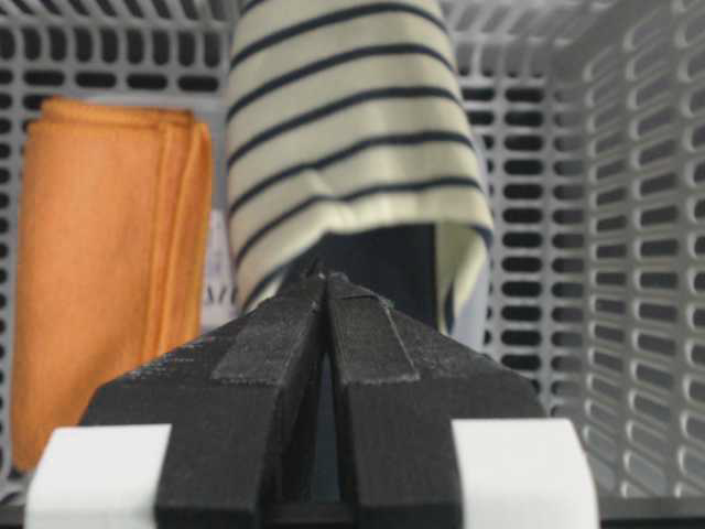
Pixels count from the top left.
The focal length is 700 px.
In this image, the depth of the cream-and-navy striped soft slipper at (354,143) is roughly 28.3 cm.
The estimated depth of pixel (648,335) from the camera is 35.5 cm.
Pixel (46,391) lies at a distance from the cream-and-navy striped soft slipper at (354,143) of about 17.3 cm.
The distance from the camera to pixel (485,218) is 28.0 cm.
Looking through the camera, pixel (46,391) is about 30.9 cm away.
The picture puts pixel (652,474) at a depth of 33.9 cm.
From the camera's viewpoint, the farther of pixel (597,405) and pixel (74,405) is pixel (597,405).
